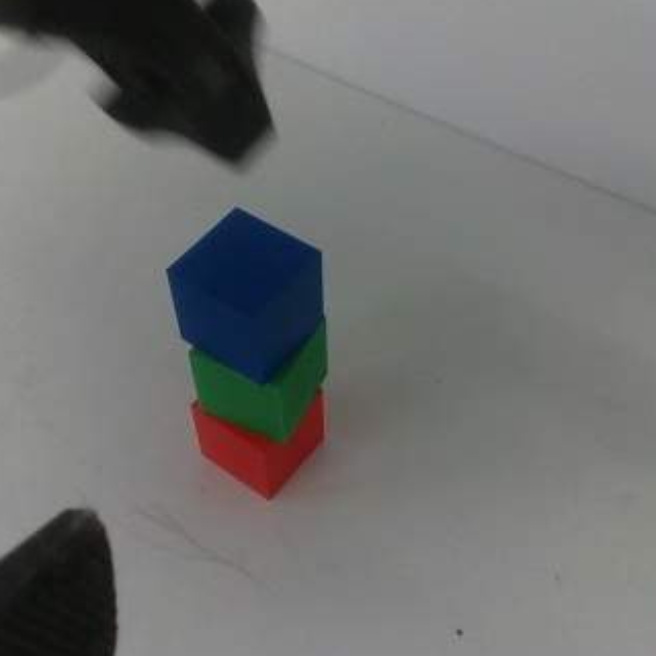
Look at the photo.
Operator: If this photo were rotated 180 degrees, which would then sit nearer the top edge, the blue cube at 247,275 or the green cube at 263,406?
Robot: the green cube
Operator: If a scanner read this picture from top to bottom, which of the blue cube at 247,275 or the green cube at 263,406 would get scanned last?
Robot: the green cube
